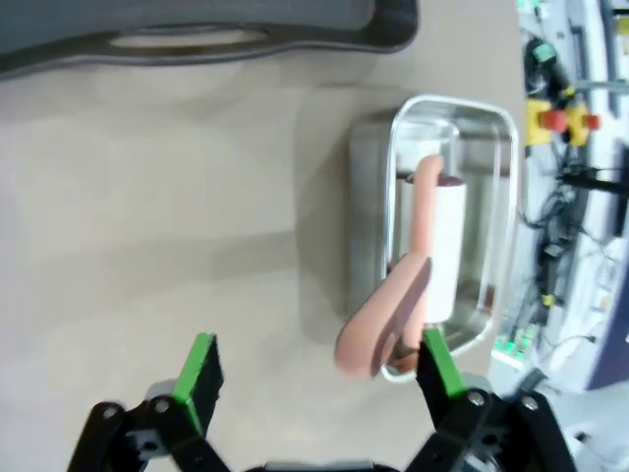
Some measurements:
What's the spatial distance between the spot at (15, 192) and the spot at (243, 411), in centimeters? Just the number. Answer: 21.3
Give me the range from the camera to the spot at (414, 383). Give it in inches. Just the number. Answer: 13.2
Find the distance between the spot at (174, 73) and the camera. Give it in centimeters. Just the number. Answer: 17.0
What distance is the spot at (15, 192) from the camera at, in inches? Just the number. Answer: 5.6
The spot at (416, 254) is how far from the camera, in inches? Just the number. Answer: 8.1
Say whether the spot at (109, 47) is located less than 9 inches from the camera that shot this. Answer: yes
